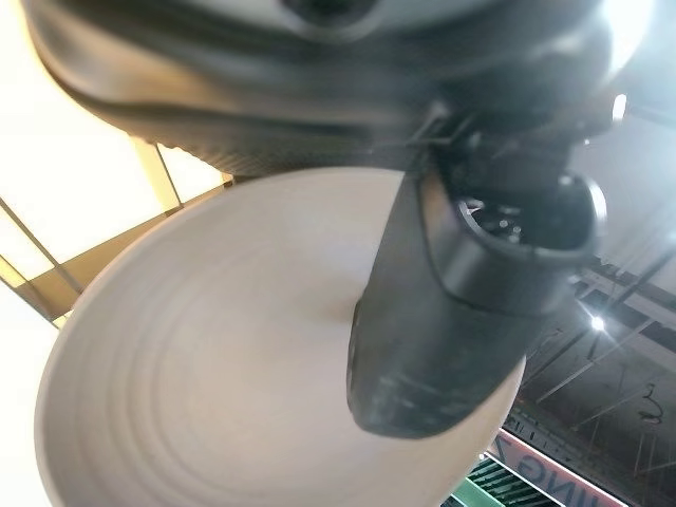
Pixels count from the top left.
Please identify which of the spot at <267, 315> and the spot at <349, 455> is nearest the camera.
spot at <267, 315>

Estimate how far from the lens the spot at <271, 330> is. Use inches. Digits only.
4.7

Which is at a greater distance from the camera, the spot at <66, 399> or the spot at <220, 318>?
spot at <220, 318>

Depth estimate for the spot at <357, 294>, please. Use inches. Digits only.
4.5

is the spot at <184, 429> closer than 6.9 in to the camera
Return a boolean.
True

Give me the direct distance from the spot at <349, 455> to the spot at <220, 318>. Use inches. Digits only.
3.8

